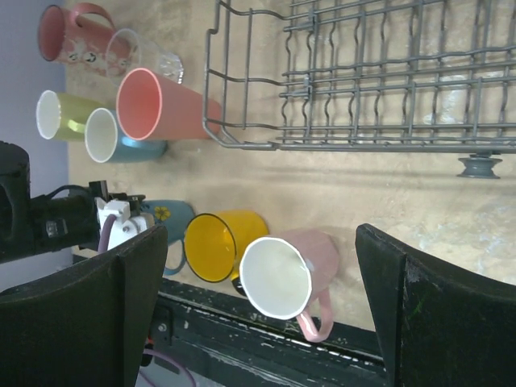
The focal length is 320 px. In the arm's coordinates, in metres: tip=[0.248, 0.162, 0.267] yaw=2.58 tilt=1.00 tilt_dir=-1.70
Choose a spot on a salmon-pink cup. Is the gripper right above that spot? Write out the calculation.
Salmon-pink cup: pixel (169, 109)
Where the gripper would land: (384, 208)
Offset right in the image ≈ -0.218 m
Offset up in the image ≈ 0.118 m
Image right, in the arm's axes = (cos(yaw), sin(yaw)) = (cos(2.58), sin(2.58)) = (-0.846, 0.533)
Image up, in the arm's axes = (-sin(yaw), cos(yaw)) = (-0.533, -0.846)
Move = offset right × image right + offset up × image up = -0.218 × (-0.846, 0.533) + 0.118 × (-0.533, -0.846) = (0.122, -0.216) m
Target = tip + move = (0.248, 0.162) + (0.122, -0.216) = (0.370, -0.054) m
Distance to move = √(0.122² + (-0.216)²) = 0.248 m
Lined up (within 0.02 m)? 0.248 ≥ 0.02, so no
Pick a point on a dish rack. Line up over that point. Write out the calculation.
Dish rack: pixel (376, 76)
Where the gripper would land: (384, 208)
Offset right in the image ≈ -0.005 m
Offset up in the image ≈ 0.149 m
Image right, in the arm's axes = (cos(yaw), sin(yaw)) = (cos(2.58), sin(2.58)) = (-0.846, 0.533)
Image up, in the arm's axes = (-sin(yaw), cos(yaw)) = (-0.533, -0.846)
Move = offset right × image right + offset up × image up = -0.005 × (-0.846, 0.533) + 0.149 × (-0.533, -0.846) = (-0.075, -0.129) m
Target = tip + move = (0.248, 0.162) + (-0.075, -0.129) = (0.173, 0.033) m
Distance to move = √((-0.075)² + (-0.129)²) = 0.149 m
Lined up before moving (within 0.02 m)? 0.149 ≥ 0.02, so no
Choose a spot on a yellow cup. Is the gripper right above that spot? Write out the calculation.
Yellow cup: pixel (218, 238)
Where the gripper would land: (384, 208)
Offset right in the image ≈ -0.220 m
Offset up in the image ≈ -0.048 m
Image right, in the arm's axes = (cos(yaw), sin(yaw)) = (cos(2.58), sin(2.58)) = (-0.846, 0.533)
Image up, in the arm's axes = (-sin(yaw), cos(yaw)) = (-0.533, -0.846)
Move = offset right × image right + offset up × image up = -0.220 × (-0.846, 0.533) + (-0.048) × (-0.533, -0.846) = (0.212, -0.077) m
Target = tip + move = (0.248, 0.162) + (0.212, -0.077) = (0.460, 0.085) m
Distance to move = √(0.212² + (-0.077)²) = 0.226 m
Lined up (within 0.02 m)? 0.226 ≥ 0.02, so no
